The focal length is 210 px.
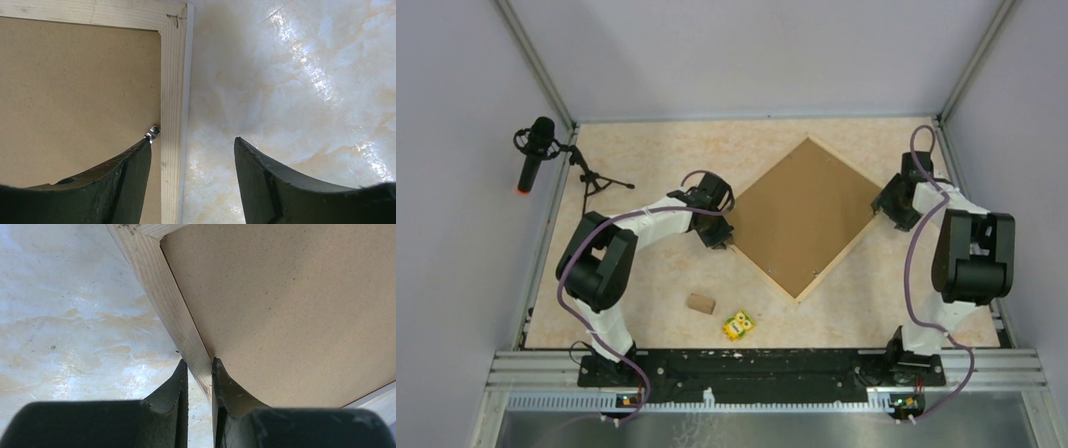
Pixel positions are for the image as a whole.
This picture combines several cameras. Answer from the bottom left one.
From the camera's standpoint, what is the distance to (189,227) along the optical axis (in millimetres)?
104

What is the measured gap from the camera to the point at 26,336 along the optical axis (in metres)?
0.113

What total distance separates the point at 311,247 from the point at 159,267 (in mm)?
94

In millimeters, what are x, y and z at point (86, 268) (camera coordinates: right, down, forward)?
(-53, -32, 102)

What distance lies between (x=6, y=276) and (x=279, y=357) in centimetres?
18.9

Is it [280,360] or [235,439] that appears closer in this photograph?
[235,439]

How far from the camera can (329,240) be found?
13.0 centimetres

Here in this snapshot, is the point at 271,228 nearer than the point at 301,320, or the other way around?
the point at 271,228

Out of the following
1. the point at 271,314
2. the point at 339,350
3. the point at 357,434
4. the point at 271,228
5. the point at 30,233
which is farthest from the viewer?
the point at 339,350

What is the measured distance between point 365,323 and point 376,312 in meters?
0.013

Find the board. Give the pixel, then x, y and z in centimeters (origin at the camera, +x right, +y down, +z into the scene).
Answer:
(295, 302), at (7.1, -2.5, 15.4)

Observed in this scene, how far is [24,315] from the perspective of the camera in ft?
0.349

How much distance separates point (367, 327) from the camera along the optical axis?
0.202 metres

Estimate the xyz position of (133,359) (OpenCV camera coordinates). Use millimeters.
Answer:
(-44, 16, 145)

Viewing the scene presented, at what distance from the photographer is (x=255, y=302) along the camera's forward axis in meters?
0.144

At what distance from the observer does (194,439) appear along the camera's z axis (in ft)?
0.801

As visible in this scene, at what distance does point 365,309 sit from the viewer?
184mm

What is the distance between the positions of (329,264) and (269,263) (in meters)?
0.049
